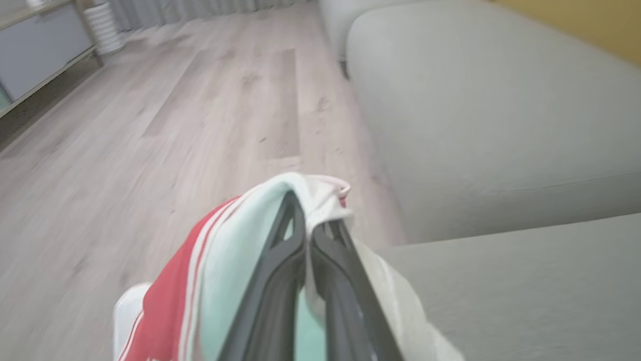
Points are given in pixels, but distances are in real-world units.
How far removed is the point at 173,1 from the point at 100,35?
93.4cm

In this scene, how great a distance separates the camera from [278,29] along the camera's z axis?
8.311 feet

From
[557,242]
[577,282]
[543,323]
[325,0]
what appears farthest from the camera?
[325,0]

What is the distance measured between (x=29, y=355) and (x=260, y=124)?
3.442ft

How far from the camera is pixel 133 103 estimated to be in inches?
69.91

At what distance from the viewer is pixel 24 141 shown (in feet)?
5.187

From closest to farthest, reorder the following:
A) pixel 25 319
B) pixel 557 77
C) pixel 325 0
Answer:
pixel 557 77
pixel 25 319
pixel 325 0

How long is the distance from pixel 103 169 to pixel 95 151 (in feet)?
0.638

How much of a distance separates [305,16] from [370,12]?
162.2 cm

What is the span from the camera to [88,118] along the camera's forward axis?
1.697m

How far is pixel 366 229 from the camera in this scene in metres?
0.892

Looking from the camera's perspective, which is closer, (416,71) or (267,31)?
(416,71)

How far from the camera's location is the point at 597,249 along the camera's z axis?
36.8 cm

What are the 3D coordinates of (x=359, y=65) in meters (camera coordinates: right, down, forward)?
(0.138, -0.408, 1.153)

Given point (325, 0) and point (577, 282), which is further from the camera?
point (325, 0)

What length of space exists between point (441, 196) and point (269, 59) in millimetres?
1740

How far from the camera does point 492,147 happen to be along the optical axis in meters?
0.558

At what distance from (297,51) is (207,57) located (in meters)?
0.662

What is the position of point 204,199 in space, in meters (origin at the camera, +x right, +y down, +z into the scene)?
(-0.385, 0.065, 1.071)

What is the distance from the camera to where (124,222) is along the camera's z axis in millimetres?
1034

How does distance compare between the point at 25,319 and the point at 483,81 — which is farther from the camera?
the point at 25,319

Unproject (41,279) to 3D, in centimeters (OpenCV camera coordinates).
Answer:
(-80.2, 28.8, 88.7)

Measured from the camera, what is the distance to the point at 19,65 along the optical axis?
1.609m
